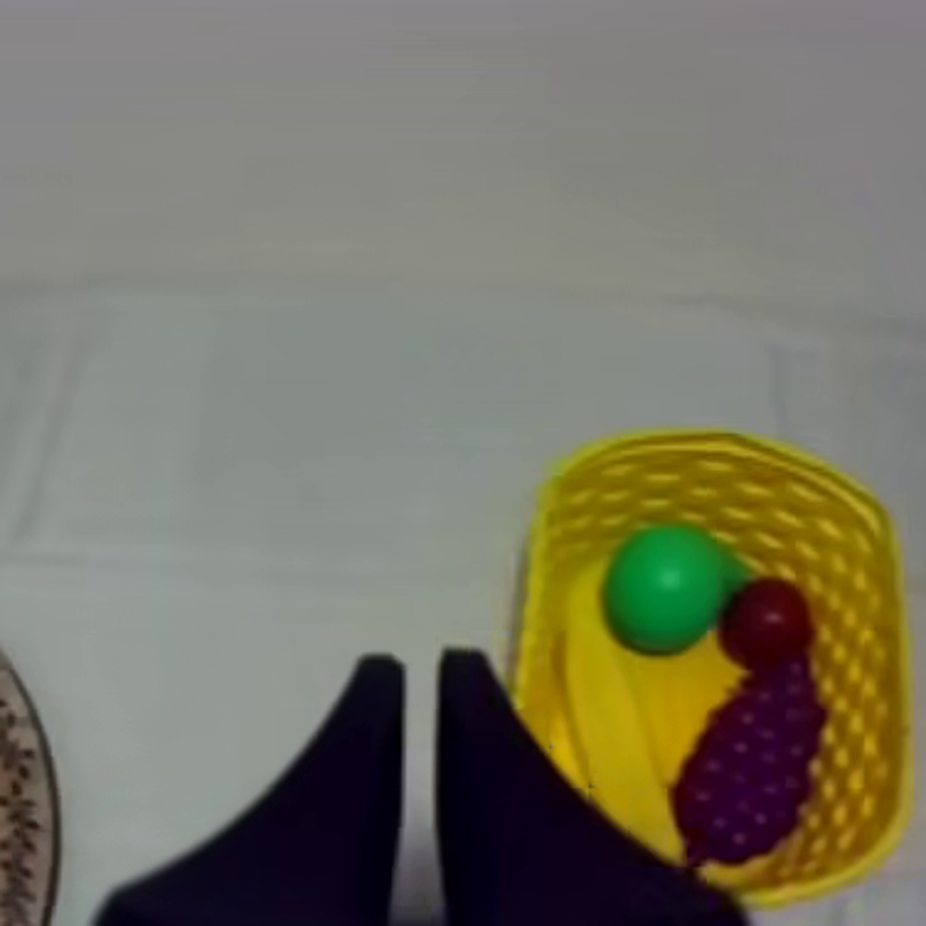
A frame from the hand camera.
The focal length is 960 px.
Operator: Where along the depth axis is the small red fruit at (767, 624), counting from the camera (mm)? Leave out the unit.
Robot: 450
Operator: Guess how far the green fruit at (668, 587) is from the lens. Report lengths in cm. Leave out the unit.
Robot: 44.6
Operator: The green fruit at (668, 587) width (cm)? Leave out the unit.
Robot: 6.2
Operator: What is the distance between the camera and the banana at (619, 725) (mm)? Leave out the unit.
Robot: 445
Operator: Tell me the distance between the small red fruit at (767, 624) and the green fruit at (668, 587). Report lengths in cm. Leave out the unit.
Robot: 5.6
